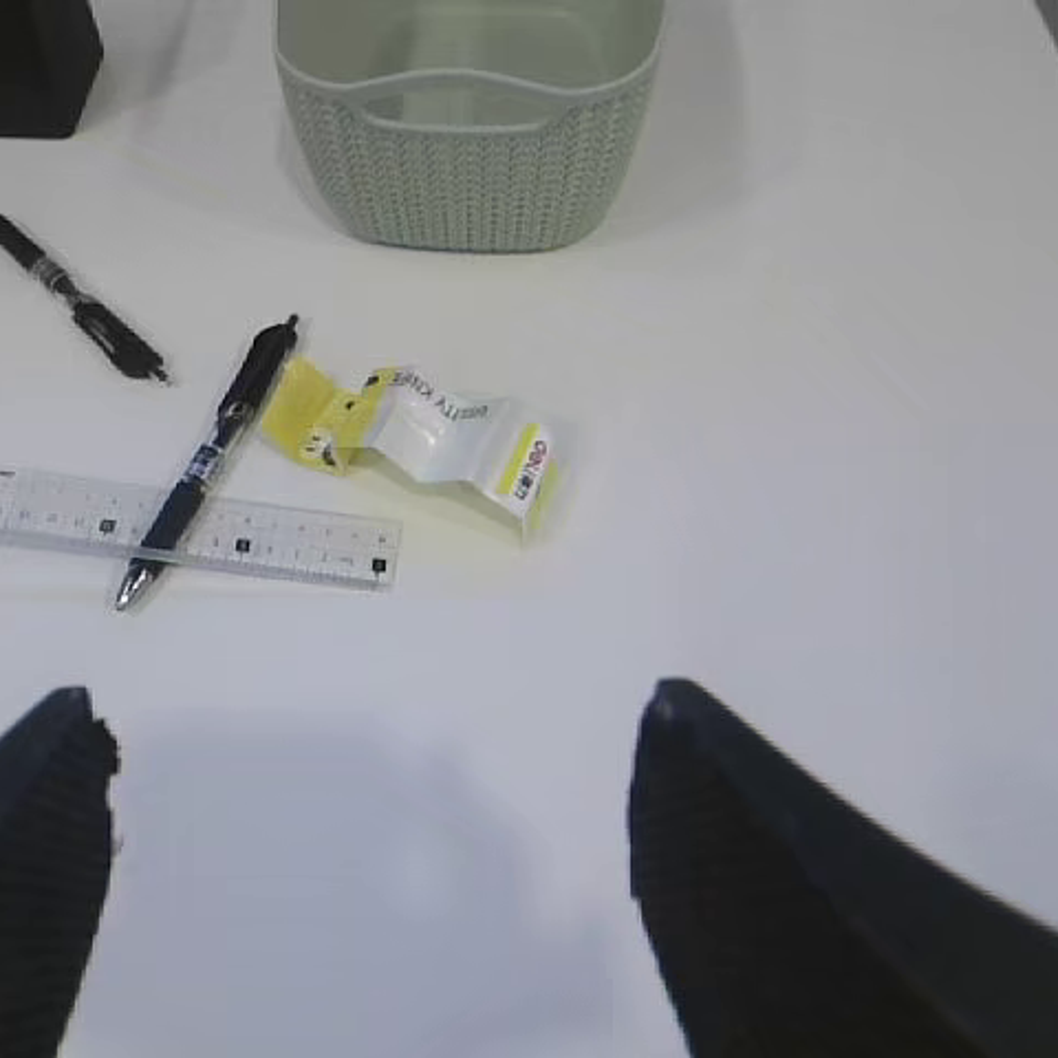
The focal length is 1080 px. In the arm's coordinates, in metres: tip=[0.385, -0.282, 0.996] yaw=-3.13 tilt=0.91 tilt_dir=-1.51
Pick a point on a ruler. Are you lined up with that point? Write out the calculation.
Ruler: at (27, 508)
Going straight down, the gripper lands at: (406, 928)
Gap right in the picture ≈ -0.133 m
Gap up in the picture ≈ 0.146 m
Picture right, in the arm's axes = (cos(yaw), sin(yaw)) = (cos(-3.13), sin(-3.13)) = (-1.000, -0.012)
Picture up, in the arm's axes = (-sin(yaw), cos(yaw)) = (0.012, -1.000)
Move = gap right · picture right + gap up · picture up = -0.133 · (-1.000, -0.012) + 0.146 · (0.012, -1.000) = (0.135, -0.144) m
New position = tip + move = (0.385, -0.282) + (0.135, -0.144) = (0.520, -0.426) m
Length of the move = √(0.135² + (-0.144)²) = 0.197 m
Lined up (within 0.02 m)? 0.197 ≥ 0.02, so no
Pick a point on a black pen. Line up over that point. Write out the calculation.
Black pen: at (131, 353)
Going straight down, the gripper lands at: (406, 928)
Gap right in the picture ≈ -0.105 m
Gap up in the picture ≈ 0.224 m
Picture right, in the arm's axes = (cos(yaw), sin(yaw)) = (cos(-3.13), sin(-3.13)) = (-1.000, -0.012)
Picture up, in the arm's axes = (-sin(yaw), cos(yaw)) = (0.012, -1.000)
Move = gap right · picture right + gap up · picture up = -0.105 · (-1.000, -0.012) + 0.224 · (0.012, -1.000) = (0.108, -0.223) m
New position = tip + move = (0.385, -0.282) + (0.108, -0.223) = (0.493, -0.505) m
Length of the move = √(0.108² + (-0.223)²) = 0.248 m
Already lined up (within 0.02 m)? 0.248 ≥ 0.02, so no
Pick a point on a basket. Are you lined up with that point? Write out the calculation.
Basket: at (459, 122)
Going straight down, the gripper lands at: (406, 928)
Gap right in the picture ≈ 0.031 m
Gap up in the picture ≈ 0.282 m
Picture right, in the arm's axes = (cos(yaw), sin(yaw)) = (cos(-3.13), sin(-3.13)) = (-1.000, -0.012)
Picture up, in the arm's axes = (-sin(yaw), cos(yaw)) = (0.012, -1.000)
Move = gap right · picture right + gap up · picture up = 0.031 · (-1.000, -0.012) + 0.282 · (0.012, -1.000) = (-0.028, -0.282) m
New position = tip + move = (0.385, -0.282) + (-0.028, -0.282) = (0.357, -0.564) m
Length of the move = √((-0.028)² + (-0.282)²) = 0.283 m
Lined up (within 0.02 m)? 0.283 ≥ 0.02, so no
